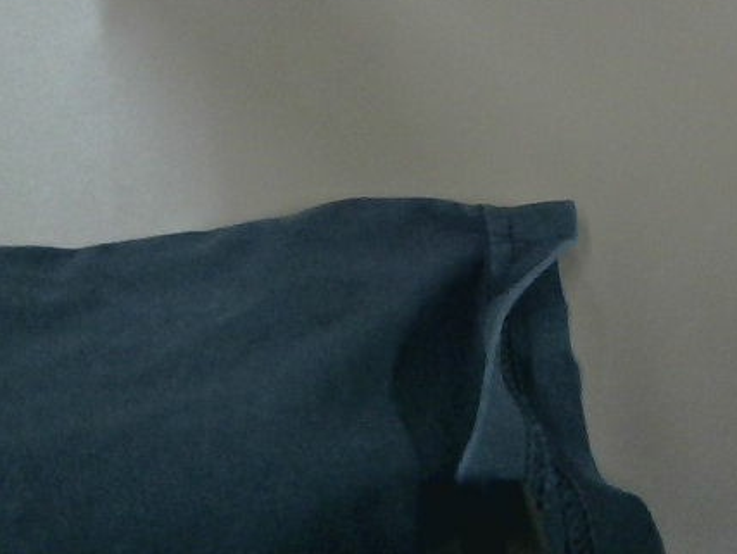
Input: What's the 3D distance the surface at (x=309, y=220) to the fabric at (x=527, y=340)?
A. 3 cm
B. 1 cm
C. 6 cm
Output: C
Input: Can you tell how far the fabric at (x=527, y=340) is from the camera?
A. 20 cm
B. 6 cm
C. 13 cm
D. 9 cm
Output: A
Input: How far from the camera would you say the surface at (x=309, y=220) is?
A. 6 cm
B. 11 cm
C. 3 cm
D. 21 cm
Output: D
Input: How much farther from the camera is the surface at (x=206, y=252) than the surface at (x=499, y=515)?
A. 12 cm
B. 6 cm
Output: B
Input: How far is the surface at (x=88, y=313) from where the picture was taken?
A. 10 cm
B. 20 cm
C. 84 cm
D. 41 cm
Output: B
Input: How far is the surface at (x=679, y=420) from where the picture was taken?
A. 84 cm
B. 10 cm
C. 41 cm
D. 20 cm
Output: D
